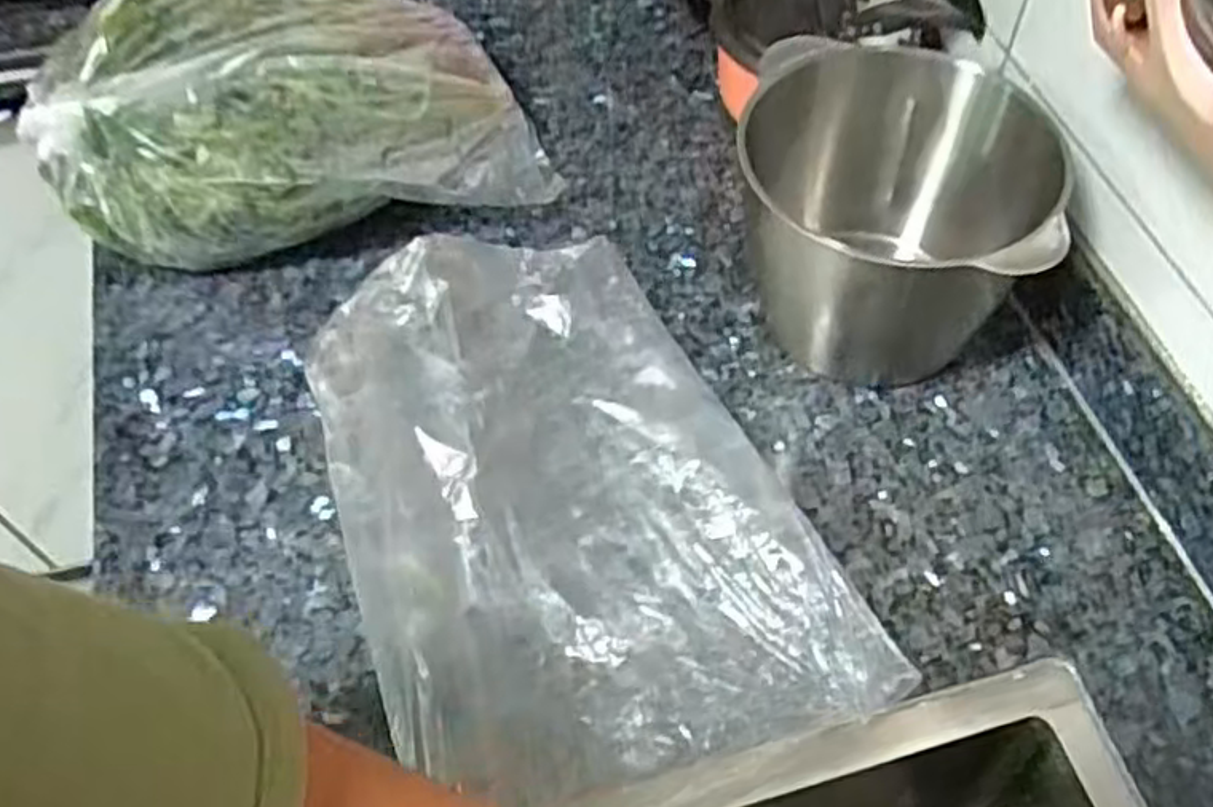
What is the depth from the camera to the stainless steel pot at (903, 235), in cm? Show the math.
Opposite edges: (901, 45), (901, 387)
Physical size across the view: about 21.1 cm
Apparent size = 387 - 45 = 342 px
Focal length: about 970 px
Depth = focal length * physical size / apparent size = 970 * 21.1 / 342 = 59.8 cm
